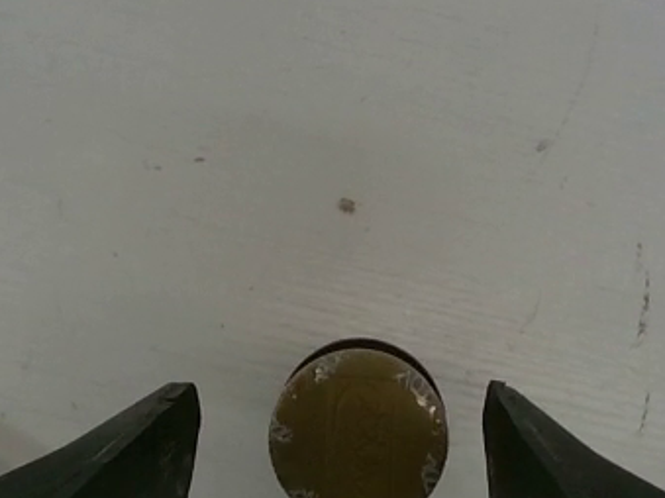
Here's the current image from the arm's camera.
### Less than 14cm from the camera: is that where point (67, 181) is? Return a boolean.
false

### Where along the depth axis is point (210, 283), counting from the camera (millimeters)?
274mm

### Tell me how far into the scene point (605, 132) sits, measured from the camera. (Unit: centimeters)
27.8cm

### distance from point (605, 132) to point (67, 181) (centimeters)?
19.4cm

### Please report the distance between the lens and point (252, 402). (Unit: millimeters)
266mm

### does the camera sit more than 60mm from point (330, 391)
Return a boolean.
true

